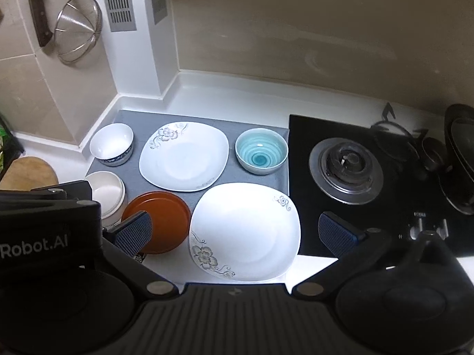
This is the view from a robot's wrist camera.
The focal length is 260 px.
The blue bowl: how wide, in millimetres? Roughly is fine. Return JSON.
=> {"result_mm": 123}
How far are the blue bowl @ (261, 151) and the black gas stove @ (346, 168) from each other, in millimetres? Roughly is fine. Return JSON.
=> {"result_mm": 211}
